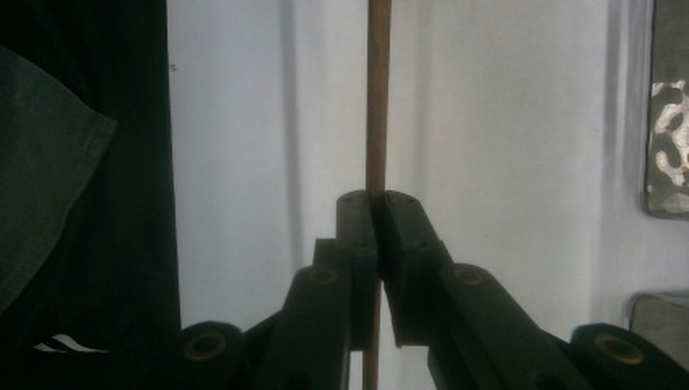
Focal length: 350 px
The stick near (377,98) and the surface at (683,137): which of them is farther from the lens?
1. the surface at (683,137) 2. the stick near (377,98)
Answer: 1.
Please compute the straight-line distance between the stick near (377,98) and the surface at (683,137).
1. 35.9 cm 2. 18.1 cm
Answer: 2.
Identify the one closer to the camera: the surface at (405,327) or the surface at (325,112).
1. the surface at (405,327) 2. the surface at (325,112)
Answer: 1.
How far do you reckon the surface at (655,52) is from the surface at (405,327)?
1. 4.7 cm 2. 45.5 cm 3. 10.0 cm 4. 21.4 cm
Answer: 4.
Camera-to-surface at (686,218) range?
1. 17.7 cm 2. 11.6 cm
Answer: 1.
